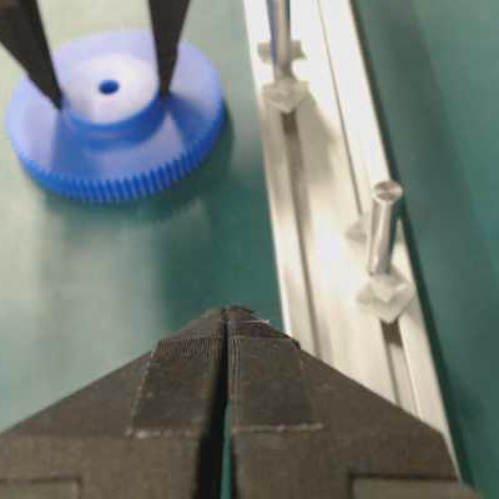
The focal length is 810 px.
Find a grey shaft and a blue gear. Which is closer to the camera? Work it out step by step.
Grey shaft: pixel (388, 192), depth ≈ 31.3 cm
Blue gear: pixel (121, 142), depth ≈ 41.0 cm
Depths: 31.3 < 41.0
Answer: grey shaft
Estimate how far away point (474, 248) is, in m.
0.385
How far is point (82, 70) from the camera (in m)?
0.424
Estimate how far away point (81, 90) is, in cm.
41.6
